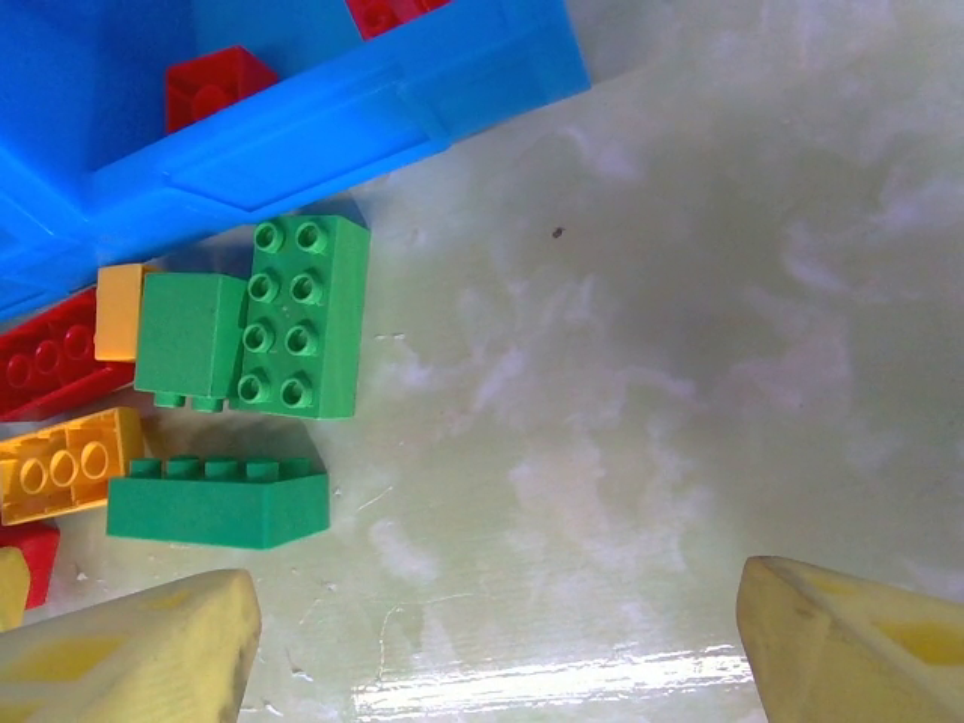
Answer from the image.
[request] Does moving the orange brick @ [57, 467] rightward, as the camera sees it, eat into the gap between it and the green block @ [306, 286]?
(a) no
(b) yes
[reply] b
[request] Someone behind the camera has a finger on the green block @ [306, 286]. Should I tell them to slide it left or right to reach the orange brick @ [57, 467]?
(a) right
(b) left
[reply] b
[request] If the green brick @ [192, 312] swapped spots with whatever lies at the centre of the frame, would the centre item head left or right?
(a) right
(b) left
[reply] b
[request] A puck slides from the green brick @ [192, 312] horizontally toward the left border of the image. Will it go over the image's central vertical line?
(a) no
(b) yes
[reply] a
